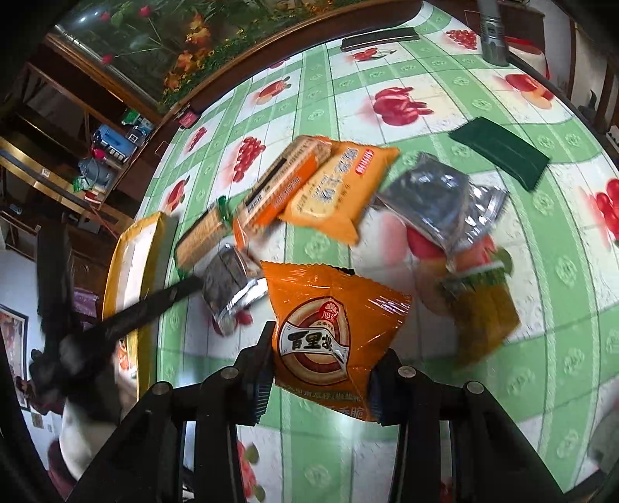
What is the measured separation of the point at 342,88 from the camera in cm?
27.1

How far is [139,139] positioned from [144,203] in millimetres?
1158

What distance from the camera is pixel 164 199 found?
1.358ft

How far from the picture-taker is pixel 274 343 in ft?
0.305

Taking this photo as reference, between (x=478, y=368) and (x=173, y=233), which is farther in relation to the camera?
(x=173, y=233)

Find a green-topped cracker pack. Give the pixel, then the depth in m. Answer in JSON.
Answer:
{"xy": [484, 310], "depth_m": 0.108}

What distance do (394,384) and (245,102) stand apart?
544mm

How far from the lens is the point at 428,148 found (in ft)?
0.600

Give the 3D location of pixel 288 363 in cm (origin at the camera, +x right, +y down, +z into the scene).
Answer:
(-1.1, 4.0, 9.1)

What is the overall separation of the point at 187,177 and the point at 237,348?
34.9 cm

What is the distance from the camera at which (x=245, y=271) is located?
0.201m

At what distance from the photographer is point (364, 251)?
180 millimetres

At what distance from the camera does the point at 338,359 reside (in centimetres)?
8.4

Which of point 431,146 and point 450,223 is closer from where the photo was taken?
point 450,223

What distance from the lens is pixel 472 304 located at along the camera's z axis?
114 mm

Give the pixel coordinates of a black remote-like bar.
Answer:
(379,39)

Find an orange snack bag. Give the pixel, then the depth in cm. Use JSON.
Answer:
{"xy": [329, 333], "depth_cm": 8.6}

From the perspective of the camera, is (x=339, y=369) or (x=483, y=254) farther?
(x=483, y=254)

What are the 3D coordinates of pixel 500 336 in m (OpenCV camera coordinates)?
(0.103, 0.039, 0.099)
